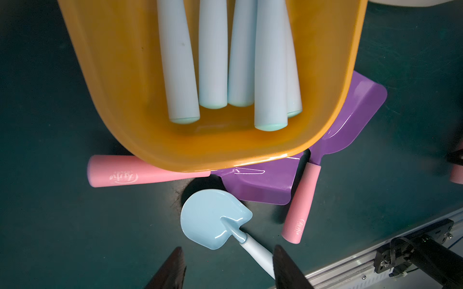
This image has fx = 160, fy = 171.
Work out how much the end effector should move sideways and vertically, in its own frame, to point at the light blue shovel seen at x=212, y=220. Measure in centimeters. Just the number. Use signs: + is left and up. [2.1, -7.1]
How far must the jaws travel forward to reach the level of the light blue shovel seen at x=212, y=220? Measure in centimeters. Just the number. 7.9
